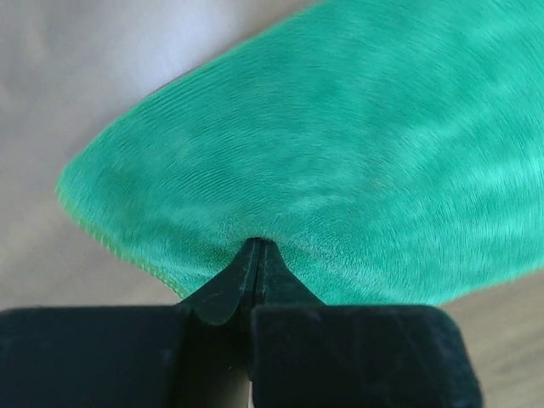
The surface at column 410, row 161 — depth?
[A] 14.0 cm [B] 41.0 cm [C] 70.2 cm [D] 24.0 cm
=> [A] 14.0 cm
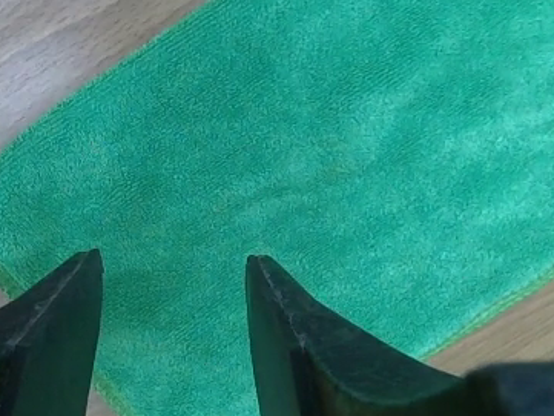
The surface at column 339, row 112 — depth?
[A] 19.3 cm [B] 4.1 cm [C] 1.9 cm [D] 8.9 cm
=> [A] 19.3 cm
